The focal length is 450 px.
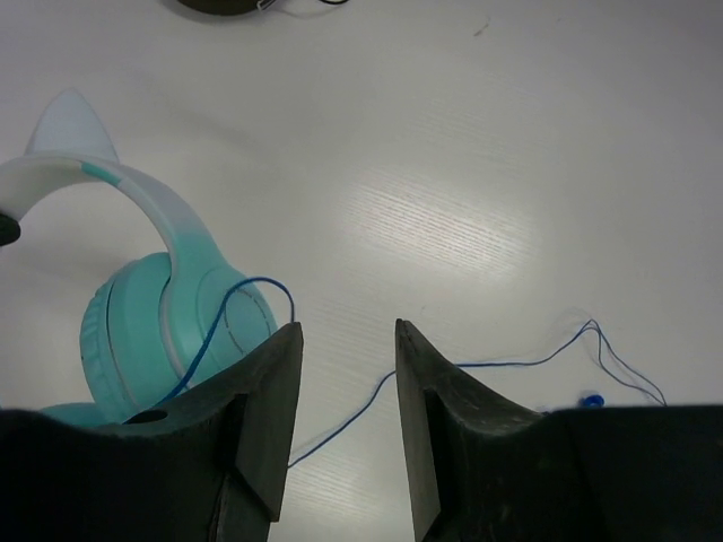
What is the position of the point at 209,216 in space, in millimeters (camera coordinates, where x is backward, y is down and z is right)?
(-381, -50, -132)

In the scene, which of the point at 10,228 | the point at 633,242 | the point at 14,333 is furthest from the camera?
the point at 633,242

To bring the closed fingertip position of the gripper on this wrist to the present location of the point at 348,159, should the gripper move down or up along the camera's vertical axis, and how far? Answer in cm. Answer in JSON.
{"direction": "up", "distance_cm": 12.1}

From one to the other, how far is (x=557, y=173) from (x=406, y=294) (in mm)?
183

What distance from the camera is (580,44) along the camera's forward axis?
16.77 inches

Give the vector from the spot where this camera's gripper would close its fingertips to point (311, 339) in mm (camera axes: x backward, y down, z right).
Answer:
(-232, 36, -40)

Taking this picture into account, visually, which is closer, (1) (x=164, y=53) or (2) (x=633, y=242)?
(1) (x=164, y=53)

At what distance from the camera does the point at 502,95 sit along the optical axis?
0.415 m

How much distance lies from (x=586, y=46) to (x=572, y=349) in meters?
0.290

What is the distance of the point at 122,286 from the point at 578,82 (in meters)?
0.434

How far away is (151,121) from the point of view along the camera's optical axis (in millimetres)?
382

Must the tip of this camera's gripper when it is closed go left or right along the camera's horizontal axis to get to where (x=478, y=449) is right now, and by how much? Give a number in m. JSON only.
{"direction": "right", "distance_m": 0.016}

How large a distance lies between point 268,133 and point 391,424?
0.899 ft

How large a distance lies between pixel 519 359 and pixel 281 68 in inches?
13.19

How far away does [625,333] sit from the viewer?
16.02 inches

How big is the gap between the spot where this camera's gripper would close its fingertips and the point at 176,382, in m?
0.067

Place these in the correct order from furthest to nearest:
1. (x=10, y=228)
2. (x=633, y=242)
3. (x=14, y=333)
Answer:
(x=633, y=242) > (x=14, y=333) > (x=10, y=228)

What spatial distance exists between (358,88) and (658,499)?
41.6 centimetres

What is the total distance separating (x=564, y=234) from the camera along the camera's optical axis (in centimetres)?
40.9

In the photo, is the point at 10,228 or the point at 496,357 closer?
the point at 10,228

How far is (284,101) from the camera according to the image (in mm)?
395

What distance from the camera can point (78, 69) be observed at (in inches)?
14.91

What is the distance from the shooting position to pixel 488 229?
403 millimetres

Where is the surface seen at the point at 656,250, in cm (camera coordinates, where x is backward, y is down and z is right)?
(-41.7, -2.3, 27.6)

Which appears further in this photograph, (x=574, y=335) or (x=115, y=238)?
(x=574, y=335)

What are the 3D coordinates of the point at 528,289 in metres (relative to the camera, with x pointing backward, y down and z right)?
(-0.402, 0.014, 0.148)

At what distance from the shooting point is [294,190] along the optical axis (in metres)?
0.390
